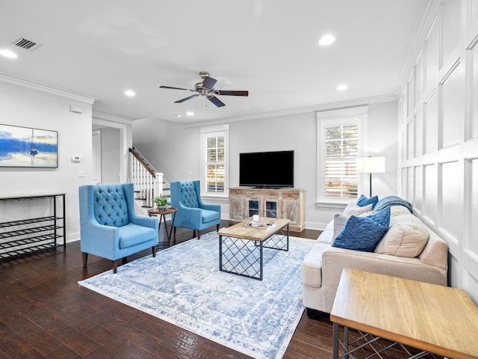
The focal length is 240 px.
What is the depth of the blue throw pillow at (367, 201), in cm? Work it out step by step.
Edge pixels: (356, 201), (378, 201)
True size ≈ 30.8 cm
Size in pixels = 378 − 356 = 22 px
Distance = focal length × true size ÷ size in pixels = 240 × 30.8 ÷ 22 = 336.0 cm
